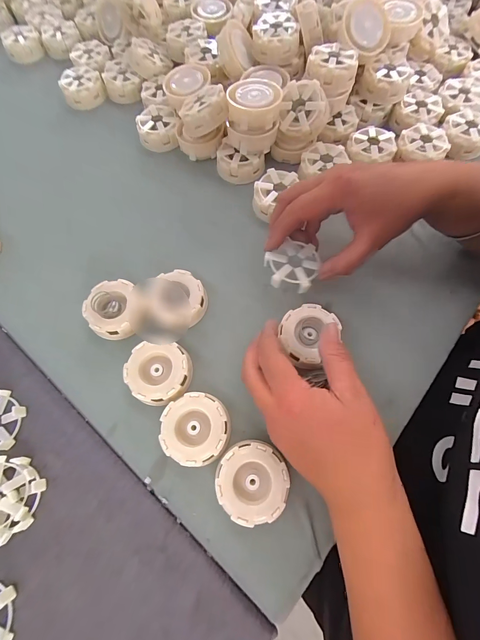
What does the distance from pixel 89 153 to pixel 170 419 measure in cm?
38.3

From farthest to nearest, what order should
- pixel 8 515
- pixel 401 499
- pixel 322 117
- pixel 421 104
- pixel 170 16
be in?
pixel 170 16
pixel 421 104
pixel 322 117
pixel 8 515
pixel 401 499

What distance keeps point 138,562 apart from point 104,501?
0.182 ft

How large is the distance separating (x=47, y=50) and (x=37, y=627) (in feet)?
2.32

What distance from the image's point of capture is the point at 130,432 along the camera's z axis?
10.86 inches

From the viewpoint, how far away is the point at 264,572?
236 mm

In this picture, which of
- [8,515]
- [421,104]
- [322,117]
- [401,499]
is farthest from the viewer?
[421,104]

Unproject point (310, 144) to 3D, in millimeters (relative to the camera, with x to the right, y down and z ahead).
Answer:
(90, -225, 372)

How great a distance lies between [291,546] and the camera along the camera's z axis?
0.24 m

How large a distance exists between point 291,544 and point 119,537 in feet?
0.47

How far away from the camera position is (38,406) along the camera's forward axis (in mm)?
276

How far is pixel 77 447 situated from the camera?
0.869ft

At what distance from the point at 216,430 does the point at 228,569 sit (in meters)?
0.11

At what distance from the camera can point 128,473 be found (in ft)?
0.86

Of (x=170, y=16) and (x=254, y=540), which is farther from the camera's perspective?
(x=170, y=16)

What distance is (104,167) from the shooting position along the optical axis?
40.2 cm

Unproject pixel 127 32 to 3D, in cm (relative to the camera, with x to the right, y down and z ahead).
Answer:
(-16.8, -43.1, 43.5)

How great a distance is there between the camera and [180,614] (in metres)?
0.21

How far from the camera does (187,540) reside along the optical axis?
24.2 centimetres

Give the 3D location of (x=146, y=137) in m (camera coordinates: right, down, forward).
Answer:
(-0.125, -0.243, 0.388)

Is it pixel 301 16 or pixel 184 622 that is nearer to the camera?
pixel 184 622

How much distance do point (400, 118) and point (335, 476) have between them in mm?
440

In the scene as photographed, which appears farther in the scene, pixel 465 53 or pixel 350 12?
pixel 465 53
